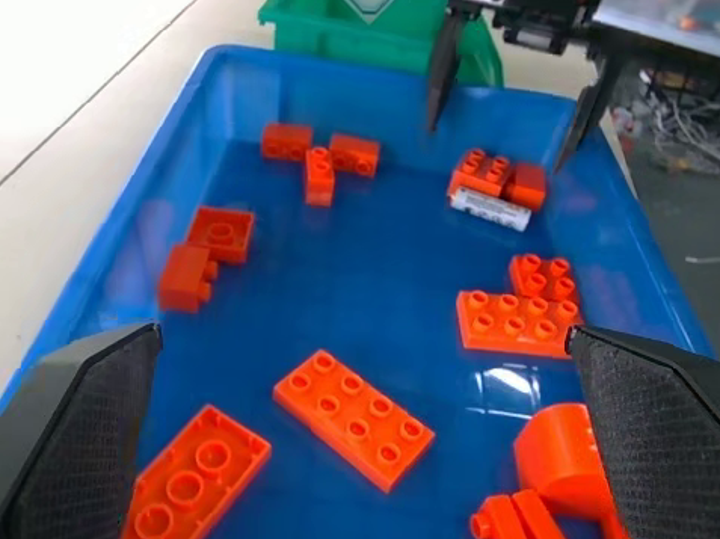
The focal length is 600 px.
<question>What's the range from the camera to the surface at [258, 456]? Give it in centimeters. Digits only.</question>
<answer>20.9</answer>
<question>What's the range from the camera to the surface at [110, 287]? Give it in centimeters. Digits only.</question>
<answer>21.6</answer>
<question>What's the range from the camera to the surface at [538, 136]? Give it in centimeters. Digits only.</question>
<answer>38.3</answer>
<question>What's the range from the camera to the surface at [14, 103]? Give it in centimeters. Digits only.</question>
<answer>38.1</answer>
